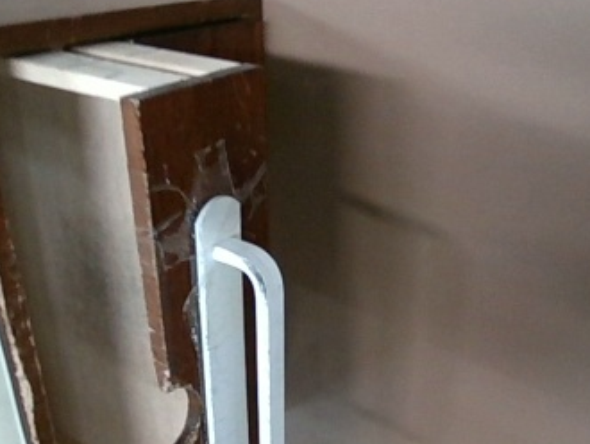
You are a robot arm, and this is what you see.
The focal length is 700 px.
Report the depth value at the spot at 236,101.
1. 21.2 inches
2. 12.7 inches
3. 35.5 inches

2. 12.7 inches

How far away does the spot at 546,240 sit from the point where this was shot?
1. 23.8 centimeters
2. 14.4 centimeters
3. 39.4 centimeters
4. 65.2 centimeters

3. 39.4 centimeters

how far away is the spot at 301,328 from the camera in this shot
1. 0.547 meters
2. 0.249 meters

1. 0.547 meters

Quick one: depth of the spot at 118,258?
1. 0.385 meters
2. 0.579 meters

1. 0.385 meters

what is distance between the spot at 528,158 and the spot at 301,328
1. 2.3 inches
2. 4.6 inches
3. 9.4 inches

3. 9.4 inches

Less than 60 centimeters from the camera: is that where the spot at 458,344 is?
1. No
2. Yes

2. Yes

